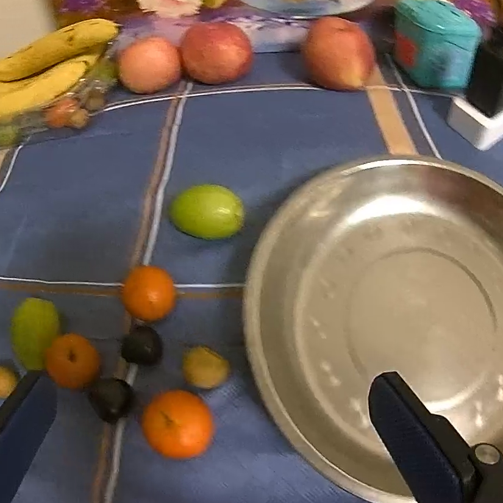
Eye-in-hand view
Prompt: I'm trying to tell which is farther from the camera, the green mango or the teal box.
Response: The teal box, I'd say.

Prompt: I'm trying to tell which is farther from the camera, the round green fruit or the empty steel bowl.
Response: The round green fruit, I'd say.

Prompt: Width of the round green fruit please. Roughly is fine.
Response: Something like 53 mm.

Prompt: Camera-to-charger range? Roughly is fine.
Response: Close to 241 mm.

